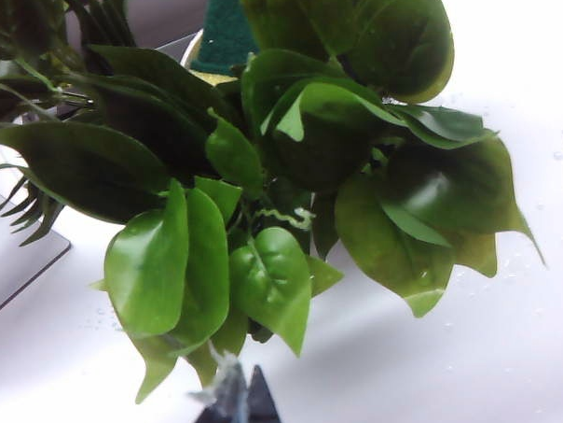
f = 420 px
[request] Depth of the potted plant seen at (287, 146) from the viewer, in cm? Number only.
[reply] 16.1
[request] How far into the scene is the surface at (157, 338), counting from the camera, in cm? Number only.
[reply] 15.1
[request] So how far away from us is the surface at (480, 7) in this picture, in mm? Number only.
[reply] 456
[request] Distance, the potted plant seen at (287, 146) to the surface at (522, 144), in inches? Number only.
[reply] 12.5
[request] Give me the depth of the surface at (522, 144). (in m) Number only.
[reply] 0.389
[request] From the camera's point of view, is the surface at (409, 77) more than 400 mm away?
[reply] no
